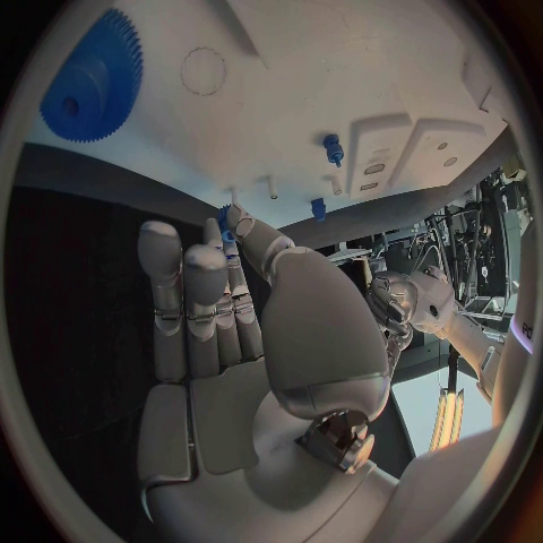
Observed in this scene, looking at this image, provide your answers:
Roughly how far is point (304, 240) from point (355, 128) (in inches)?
14.63

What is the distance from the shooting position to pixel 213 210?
0.201m

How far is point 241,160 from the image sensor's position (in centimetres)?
11.5

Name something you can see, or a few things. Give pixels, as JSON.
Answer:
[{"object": "blue gear", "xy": [93, 77]}]

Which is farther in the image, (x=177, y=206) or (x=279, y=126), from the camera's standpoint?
(x=177, y=206)

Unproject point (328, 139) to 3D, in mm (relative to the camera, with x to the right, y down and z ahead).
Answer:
(50, -85, 100)

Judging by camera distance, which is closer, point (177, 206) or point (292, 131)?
point (292, 131)

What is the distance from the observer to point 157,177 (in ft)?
0.340

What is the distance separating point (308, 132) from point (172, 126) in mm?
96

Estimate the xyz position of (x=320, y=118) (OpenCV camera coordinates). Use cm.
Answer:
(3.8, -8.7, 8.3)

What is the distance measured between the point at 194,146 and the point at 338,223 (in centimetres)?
33.7

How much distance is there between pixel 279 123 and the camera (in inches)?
3.42

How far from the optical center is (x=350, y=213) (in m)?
0.275

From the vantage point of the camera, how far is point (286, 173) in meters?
0.143

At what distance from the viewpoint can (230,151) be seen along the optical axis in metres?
0.103

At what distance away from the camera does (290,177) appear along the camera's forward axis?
15.0 centimetres

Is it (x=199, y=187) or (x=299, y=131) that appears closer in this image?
(x=299, y=131)

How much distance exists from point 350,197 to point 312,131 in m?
0.126
